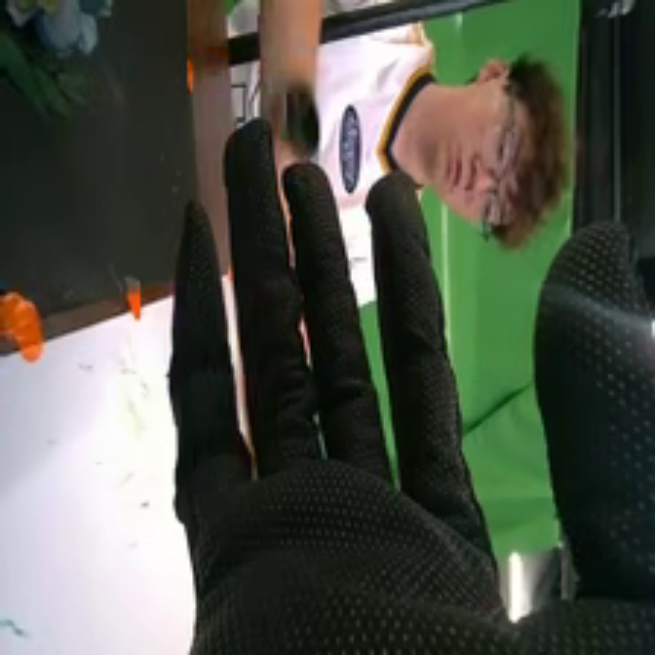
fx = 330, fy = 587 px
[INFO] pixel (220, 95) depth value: 414 mm
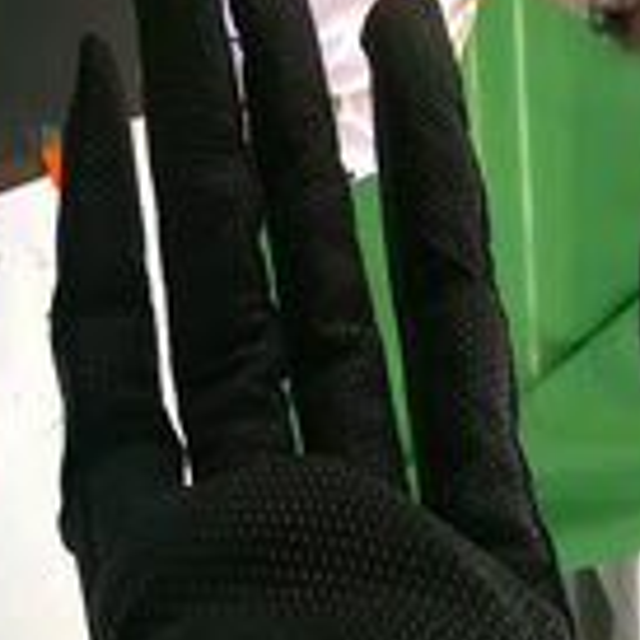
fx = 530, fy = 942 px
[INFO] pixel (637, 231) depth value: 1336 mm
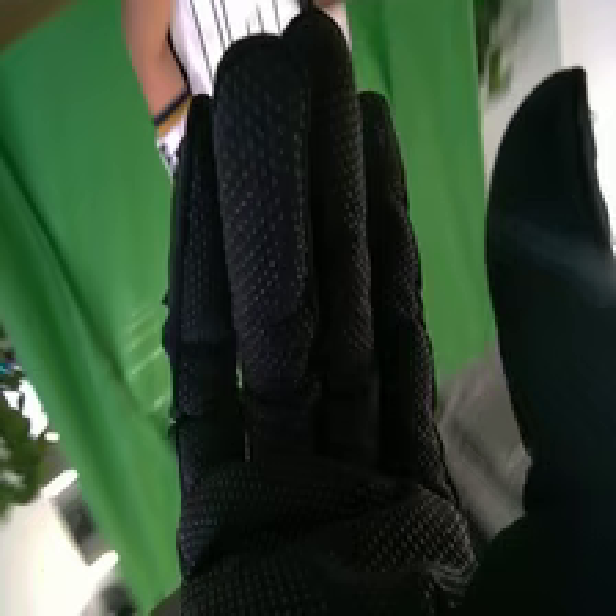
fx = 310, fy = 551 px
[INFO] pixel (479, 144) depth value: 1255 mm
